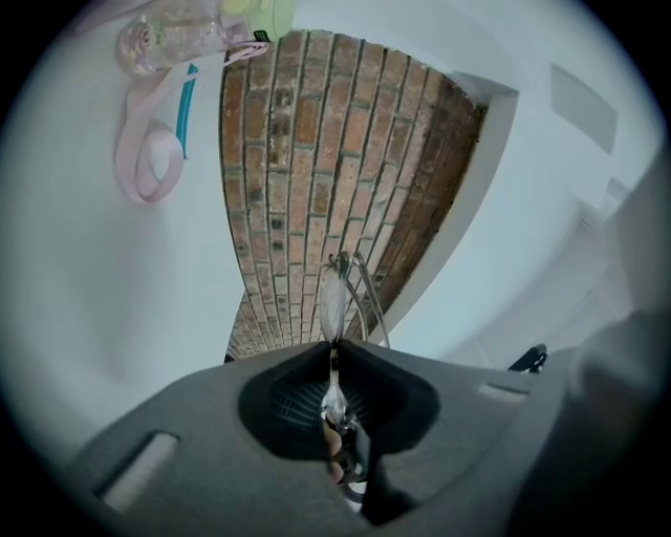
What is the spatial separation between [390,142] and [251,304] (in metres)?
0.803

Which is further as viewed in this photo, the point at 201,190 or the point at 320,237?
the point at 320,237

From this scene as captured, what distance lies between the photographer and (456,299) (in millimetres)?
617

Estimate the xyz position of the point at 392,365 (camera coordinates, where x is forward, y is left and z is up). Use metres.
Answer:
(0.065, -0.026, -0.046)

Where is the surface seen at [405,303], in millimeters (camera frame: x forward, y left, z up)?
(671, -311, -166)

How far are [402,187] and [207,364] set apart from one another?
0.718 m

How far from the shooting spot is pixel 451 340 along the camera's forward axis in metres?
1.067

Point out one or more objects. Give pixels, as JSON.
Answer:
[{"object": "glasses", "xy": [343, 296]}]

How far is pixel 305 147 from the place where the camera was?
0.320m

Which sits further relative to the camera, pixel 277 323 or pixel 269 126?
pixel 277 323

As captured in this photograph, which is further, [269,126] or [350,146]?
[350,146]

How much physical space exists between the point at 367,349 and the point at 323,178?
40.7 centimetres

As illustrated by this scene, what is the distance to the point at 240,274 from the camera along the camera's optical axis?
1.754 ft

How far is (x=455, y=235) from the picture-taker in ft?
1.349

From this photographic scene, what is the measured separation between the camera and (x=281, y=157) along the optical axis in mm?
326

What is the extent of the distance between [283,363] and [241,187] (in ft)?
1.447

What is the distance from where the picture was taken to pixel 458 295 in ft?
1.952

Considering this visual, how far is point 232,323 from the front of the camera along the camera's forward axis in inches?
18.21
